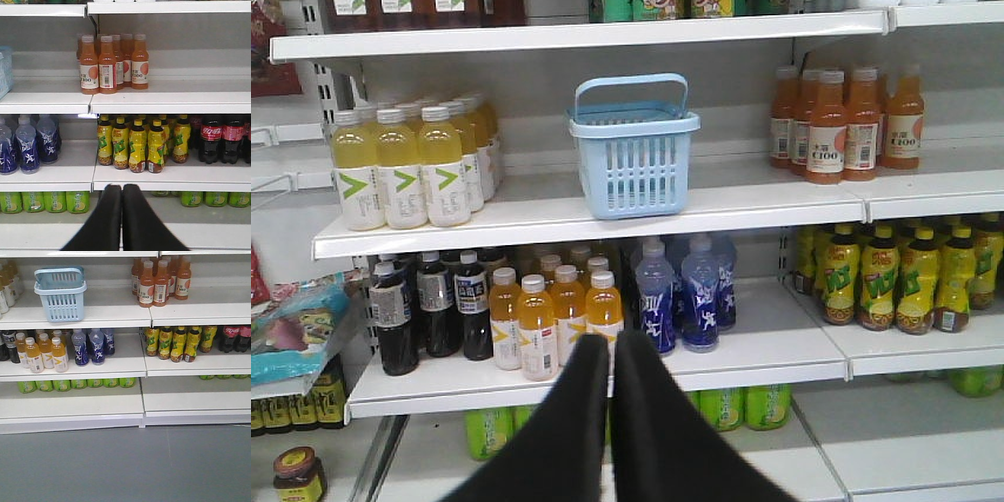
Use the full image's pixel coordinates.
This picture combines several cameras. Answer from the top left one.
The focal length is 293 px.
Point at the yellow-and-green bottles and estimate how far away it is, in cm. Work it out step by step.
Pixel: (138, 146)
Endpoints: (136, 172), (138, 119)
Apparent span = √((138 - 136)² + (172 - 119)²) = 53 px
True span ≈ 20.6 cm
Depth = focal length · true span / apparent span = 293 · 20.6 / 53 = 113.9 cm
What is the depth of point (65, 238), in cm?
115.5
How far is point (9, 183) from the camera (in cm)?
106.5
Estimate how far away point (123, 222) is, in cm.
9.9
